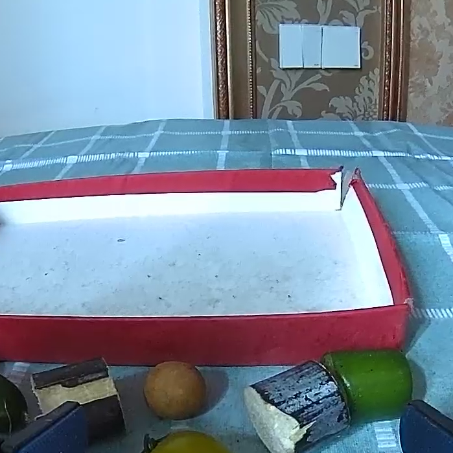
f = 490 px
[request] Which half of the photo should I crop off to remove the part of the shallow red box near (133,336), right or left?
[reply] Left.
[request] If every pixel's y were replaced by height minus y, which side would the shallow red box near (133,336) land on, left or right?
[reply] Left.
